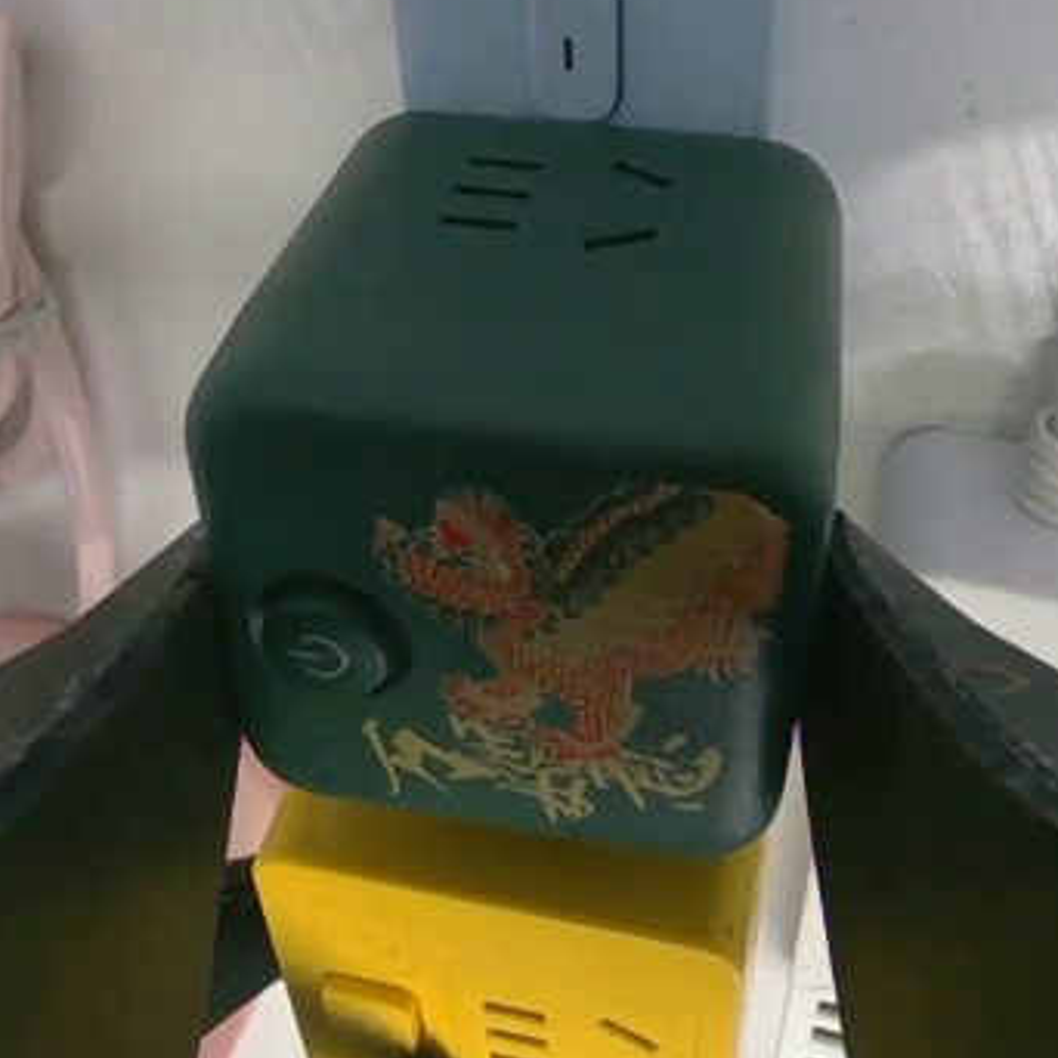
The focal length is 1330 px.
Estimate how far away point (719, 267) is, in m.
0.12
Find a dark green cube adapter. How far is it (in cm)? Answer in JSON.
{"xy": [511, 409], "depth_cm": 10.8}
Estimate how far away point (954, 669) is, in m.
0.10
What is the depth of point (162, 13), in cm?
19.8
